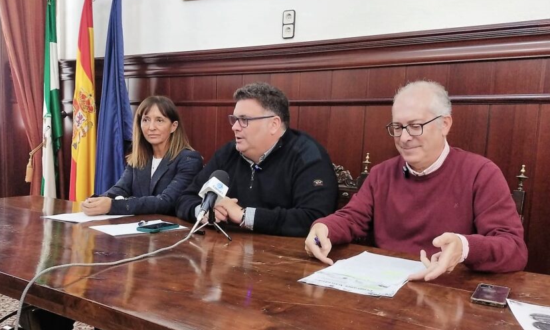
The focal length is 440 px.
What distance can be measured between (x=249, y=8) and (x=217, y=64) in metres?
0.39

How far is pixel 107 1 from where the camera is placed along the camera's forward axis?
342cm

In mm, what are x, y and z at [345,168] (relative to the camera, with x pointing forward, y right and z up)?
(2387, 382, -22)

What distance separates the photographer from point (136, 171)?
242 cm

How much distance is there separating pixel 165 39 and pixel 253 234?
2.02 m

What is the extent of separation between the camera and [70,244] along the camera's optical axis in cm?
134

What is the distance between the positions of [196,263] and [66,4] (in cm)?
338

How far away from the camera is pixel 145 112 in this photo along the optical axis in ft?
8.02

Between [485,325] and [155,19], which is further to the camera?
[155,19]

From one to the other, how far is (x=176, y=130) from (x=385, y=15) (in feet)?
4.12

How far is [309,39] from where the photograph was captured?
8.20 ft

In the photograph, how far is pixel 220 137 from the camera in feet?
9.44

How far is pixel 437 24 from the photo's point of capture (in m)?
2.11

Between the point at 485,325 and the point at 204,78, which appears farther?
the point at 204,78

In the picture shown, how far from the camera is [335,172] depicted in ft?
6.51

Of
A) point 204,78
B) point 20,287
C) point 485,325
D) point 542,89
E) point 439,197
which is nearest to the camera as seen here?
point 485,325

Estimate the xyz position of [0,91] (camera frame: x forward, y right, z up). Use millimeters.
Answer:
(3553, -2136, 573)

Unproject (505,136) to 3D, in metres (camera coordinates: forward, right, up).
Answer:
(1.94, 1.02, 0.13)

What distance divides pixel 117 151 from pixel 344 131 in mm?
1651

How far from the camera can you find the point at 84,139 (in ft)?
10.8

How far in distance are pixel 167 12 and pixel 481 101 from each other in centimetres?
215

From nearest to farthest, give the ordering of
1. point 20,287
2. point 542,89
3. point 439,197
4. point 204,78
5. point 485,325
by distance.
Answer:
point 485,325 < point 20,287 < point 439,197 < point 542,89 < point 204,78
